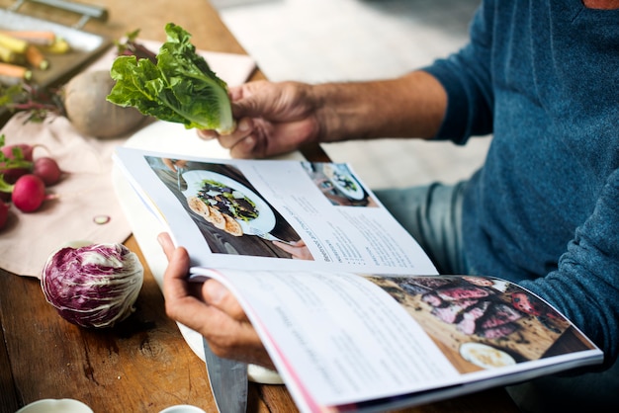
the green lettuce leaf aperture needed = 9.1 cm
required jaw opening for the red radish located at <29, 193> = 3.5 cm
